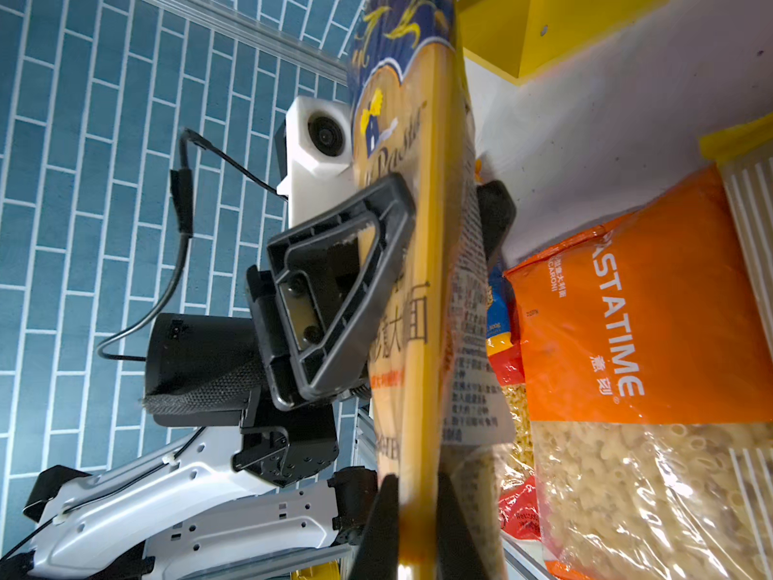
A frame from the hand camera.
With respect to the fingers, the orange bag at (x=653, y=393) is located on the right.
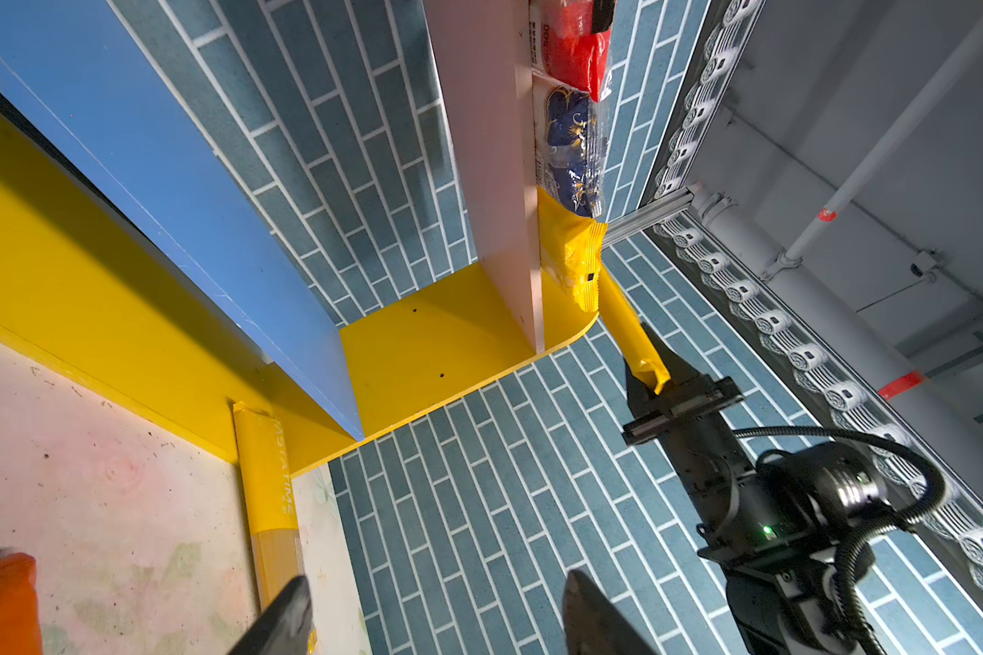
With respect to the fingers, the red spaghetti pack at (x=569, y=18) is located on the right.
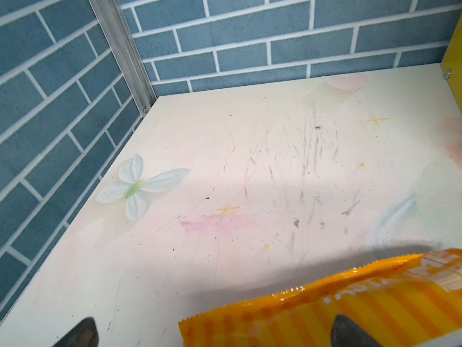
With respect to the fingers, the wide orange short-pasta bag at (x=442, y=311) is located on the right.
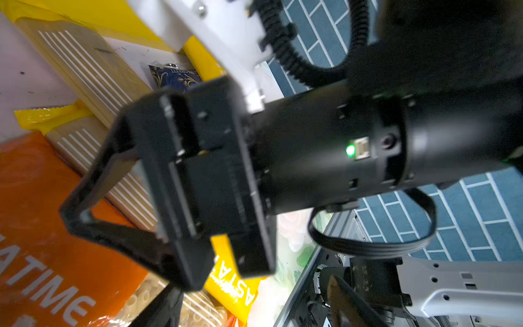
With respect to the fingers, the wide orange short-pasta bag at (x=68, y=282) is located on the left.
